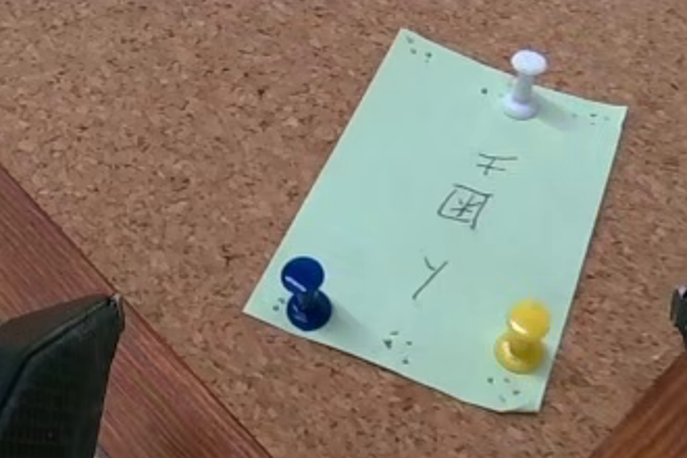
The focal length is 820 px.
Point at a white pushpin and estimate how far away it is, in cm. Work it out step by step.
Location: (529, 65)
Edges: (518, 117), (531, 51)
Span in pixels = sqrt((531 - 518)**2 + (117 - 51)**2) = 67 px
Actual span ~ 1.3 cm
Distance = focal length * actual span / span in pixels = 820 * 1.3 / 67 = 15.9 cm
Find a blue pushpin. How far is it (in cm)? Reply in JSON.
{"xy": [302, 273], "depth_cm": 12.9}
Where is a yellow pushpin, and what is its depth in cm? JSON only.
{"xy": [521, 348], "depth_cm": 13.0}
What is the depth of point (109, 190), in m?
0.153
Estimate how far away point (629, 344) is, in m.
0.138
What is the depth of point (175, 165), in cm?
15.7
